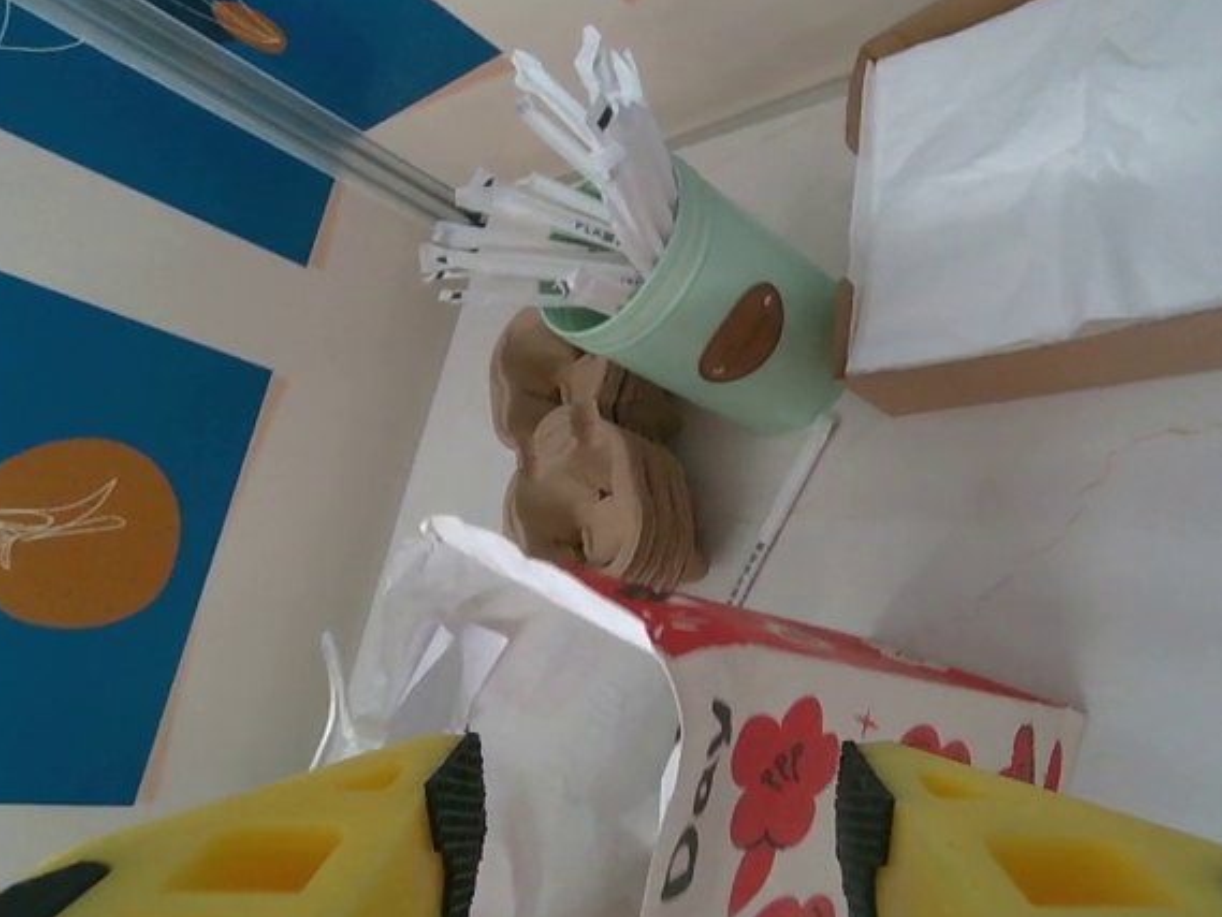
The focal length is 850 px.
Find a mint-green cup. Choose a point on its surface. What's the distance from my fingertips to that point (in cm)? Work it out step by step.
Where the fingertips would meet: at (660, 776), depth ~ 9.4 cm
Mint-green cup: at (726, 325), depth ~ 42.1 cm
Ahead = object depth - fingertip depth = 42.1 - 9.4 = 32.7 cm
Right of the fingertips ~ 3.8 cm
Down from the fingertips ~ -10.8 cm
Straight-line distance = sqrt(ahead**2 + right**2 + down**2) = sqrt(32.7**2 + 3.8**2 + (-10.8)**2) = 34.6 cm
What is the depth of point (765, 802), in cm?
20.1
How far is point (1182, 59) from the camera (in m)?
0.344
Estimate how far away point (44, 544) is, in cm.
68.9
